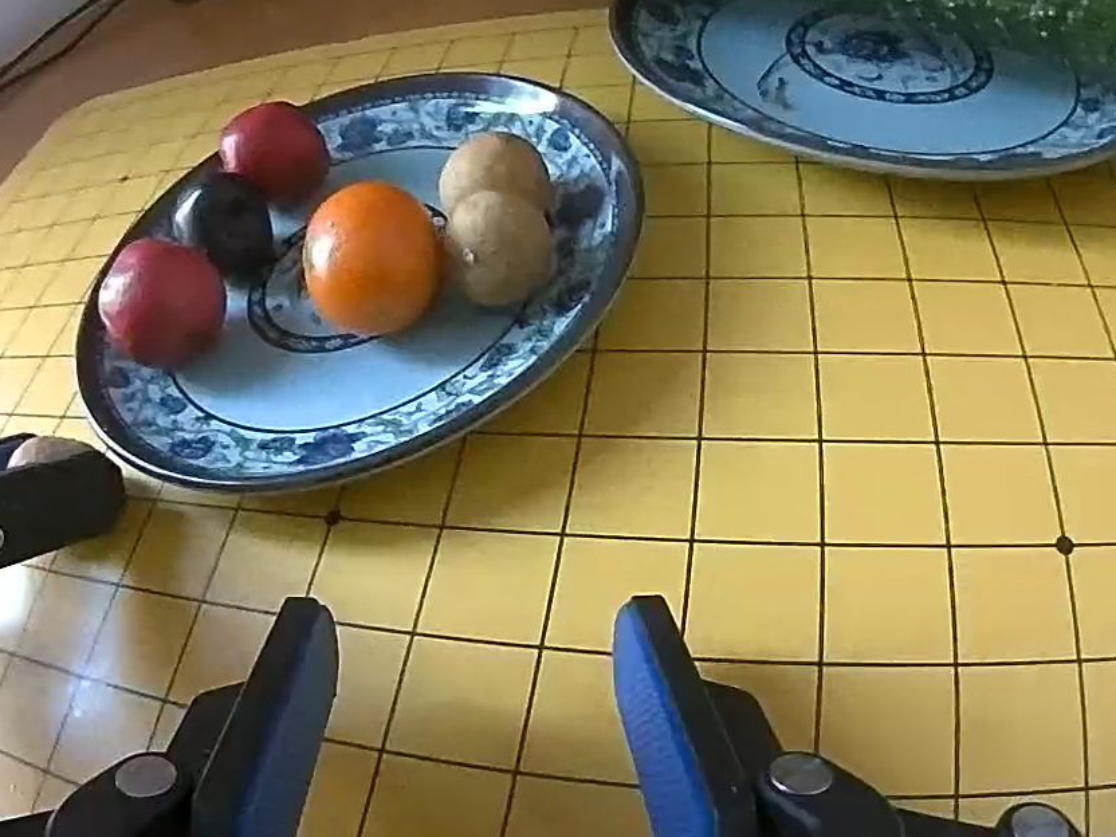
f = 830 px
dist the fruit plate located at column 294, row 404 to the orange fruit located at column 369, row 240?
4.1 cm

What would you say the width of the orange fruit is?
3.0 cm

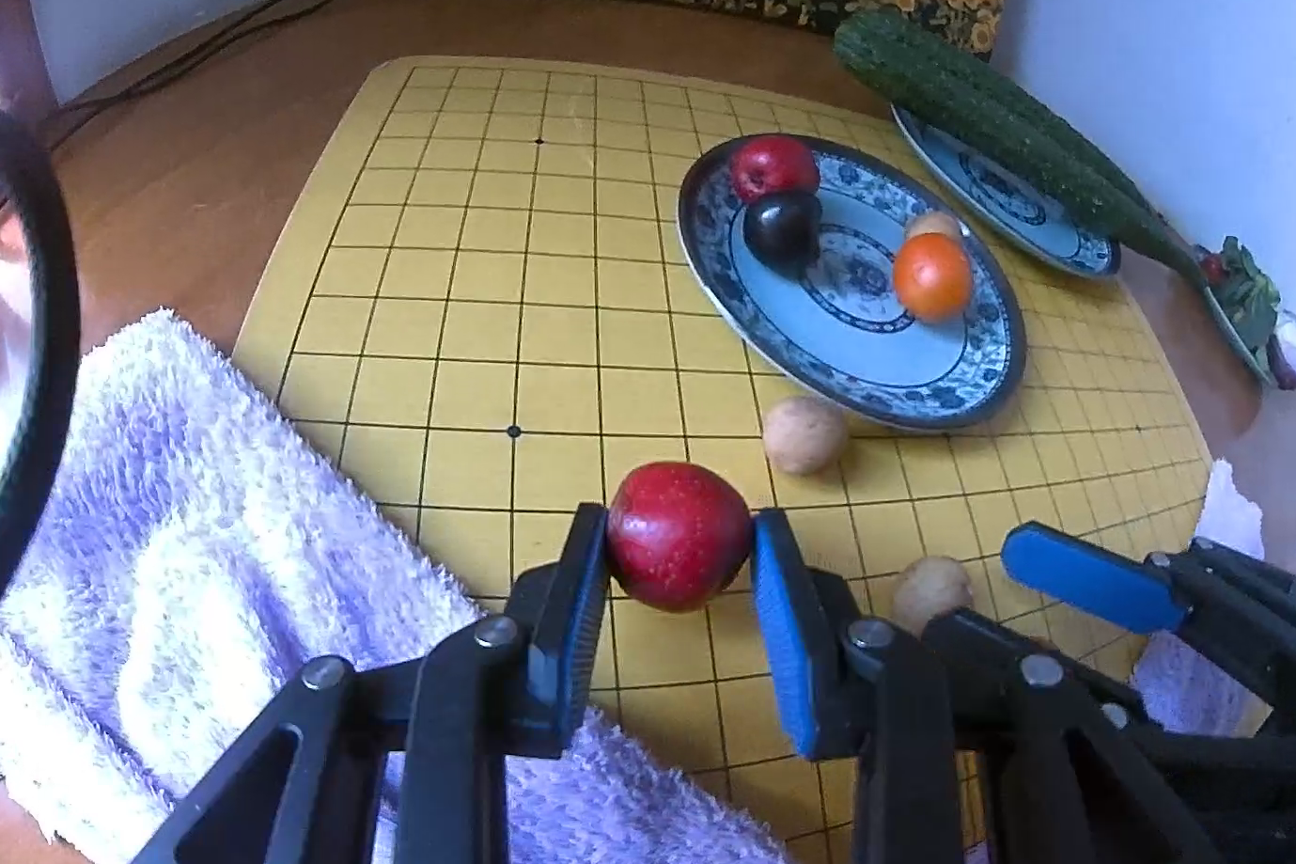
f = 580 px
dist the red apple located at column 676, row 527 to the orange located at column 931, row 269?
13.8 cm

What would you say the width of the red apple located at column 676, row 527 is?
2.8 cm

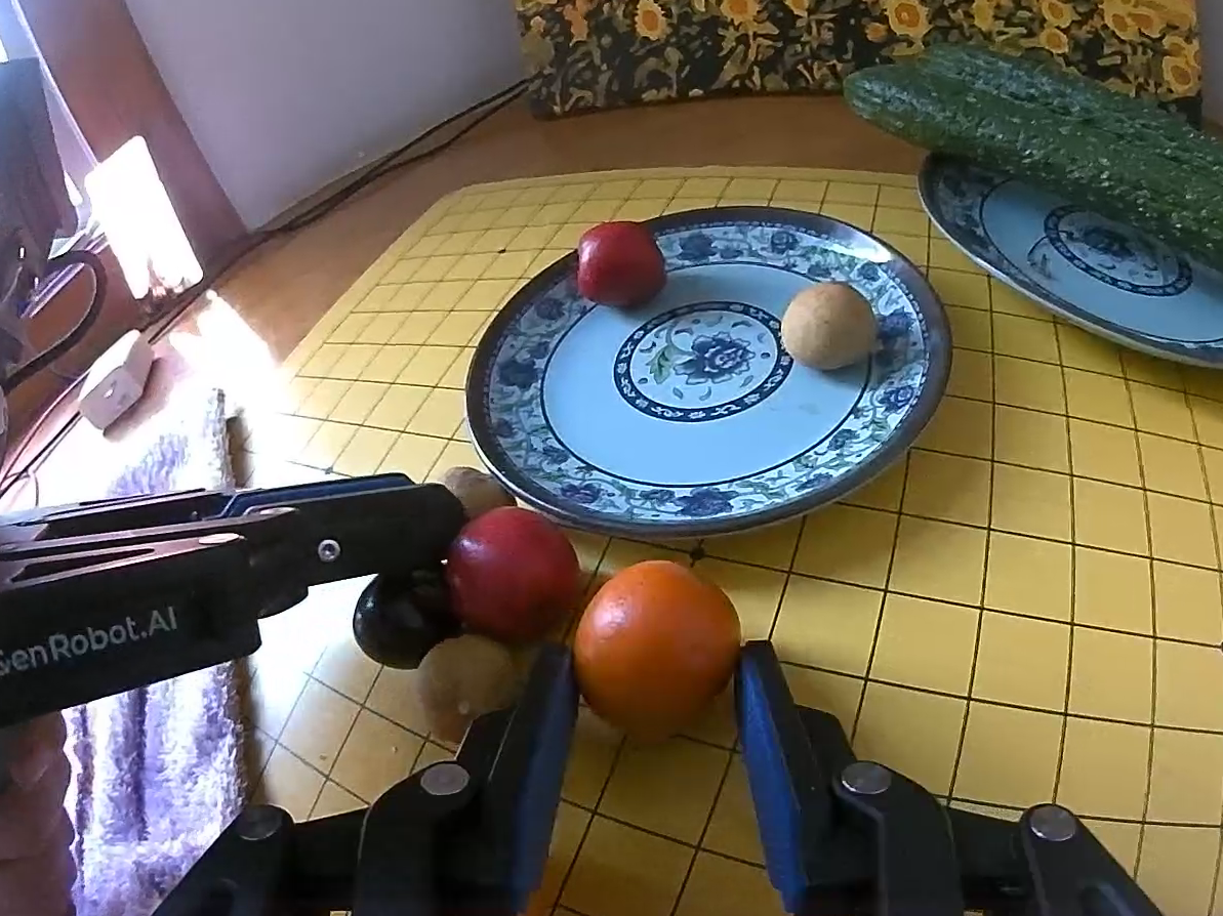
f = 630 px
dist the tan round fruit located at column 825, row 320 to the orange located at column 655, row 643?
10.2 cm

What would you say the width of the orange located at column 655, row 643 is?
2.9 cm

